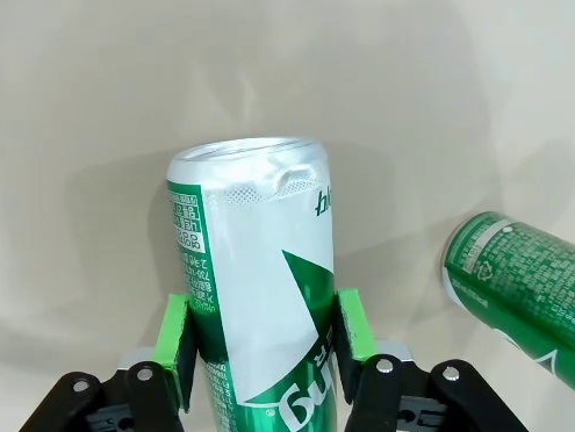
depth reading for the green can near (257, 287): 0.12 meters
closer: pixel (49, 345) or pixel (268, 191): pixel (268, 191)
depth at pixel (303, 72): 0.16 meters
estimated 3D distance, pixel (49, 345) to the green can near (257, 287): 0.11 meters
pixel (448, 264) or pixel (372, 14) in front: pixel (372, 14)
